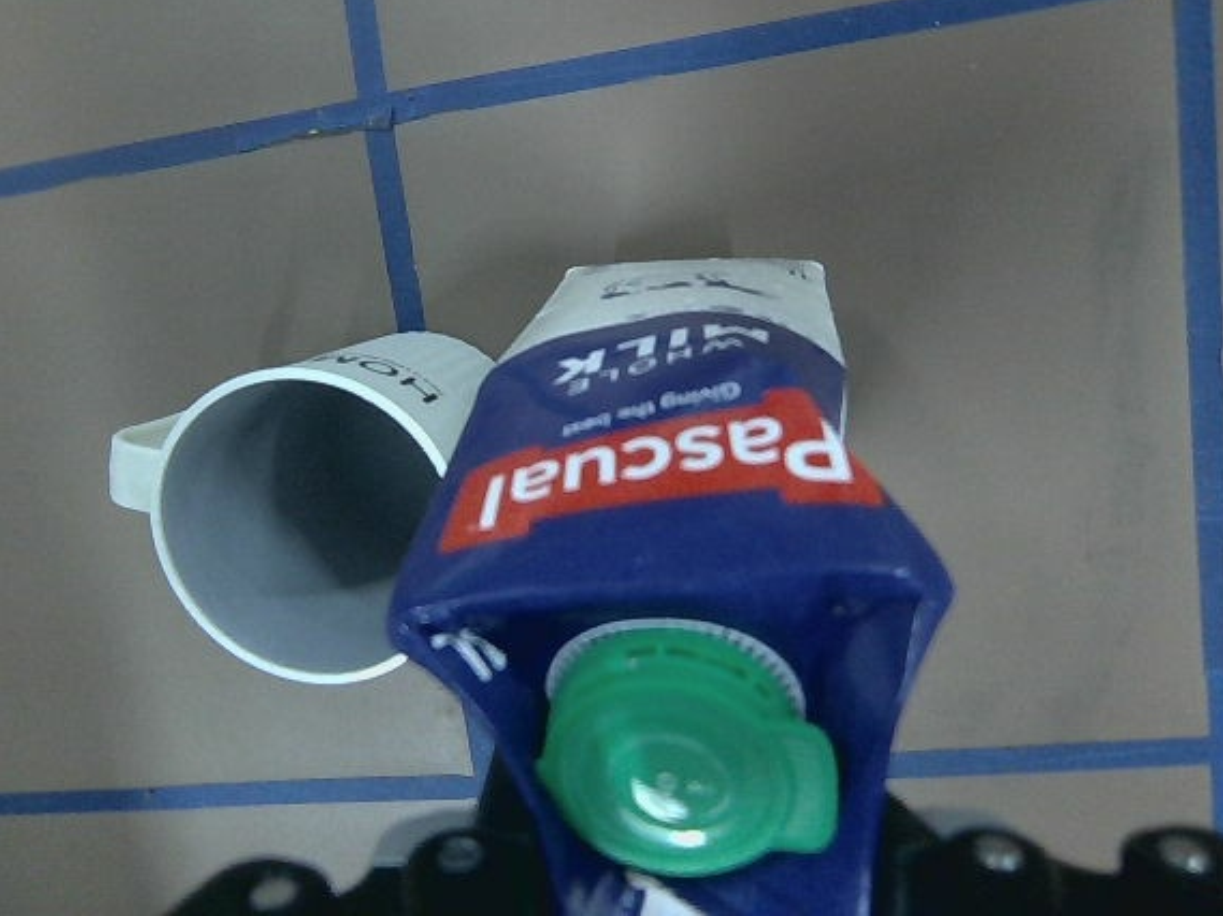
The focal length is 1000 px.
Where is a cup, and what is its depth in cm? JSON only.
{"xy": [286, 487], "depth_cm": 30.8}
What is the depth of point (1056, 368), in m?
0.303
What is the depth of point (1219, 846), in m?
0.106
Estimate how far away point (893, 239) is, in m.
0.303
